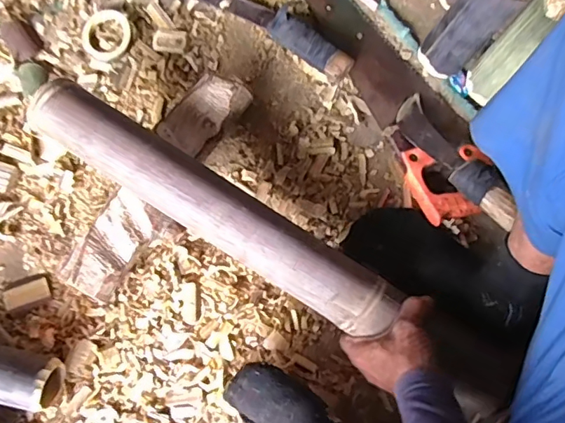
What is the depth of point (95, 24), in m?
0.72
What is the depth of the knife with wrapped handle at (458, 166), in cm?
64.8
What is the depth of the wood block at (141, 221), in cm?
65.1
